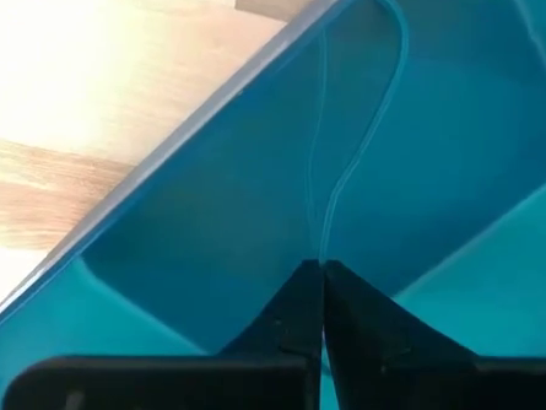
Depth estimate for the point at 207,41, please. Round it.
Around 5 in.
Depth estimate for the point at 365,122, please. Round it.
Around 5 in.
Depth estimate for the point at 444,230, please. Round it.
Around 6 in.
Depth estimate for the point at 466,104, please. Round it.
Around 5 in.
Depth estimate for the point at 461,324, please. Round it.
Around 7 in.
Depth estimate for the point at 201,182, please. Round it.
Around 5 in.
